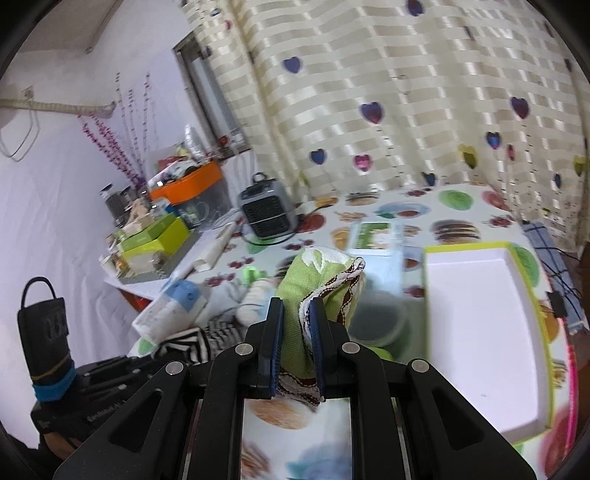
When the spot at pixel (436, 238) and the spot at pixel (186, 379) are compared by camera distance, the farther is the spot at pixel (436, 238).
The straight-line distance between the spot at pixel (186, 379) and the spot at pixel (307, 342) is 64 mm.
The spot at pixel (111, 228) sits 891 mm from the camera.
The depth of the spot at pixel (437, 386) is 52 mm.
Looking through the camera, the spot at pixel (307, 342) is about 109 mm away.
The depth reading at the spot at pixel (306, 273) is 152 mm.
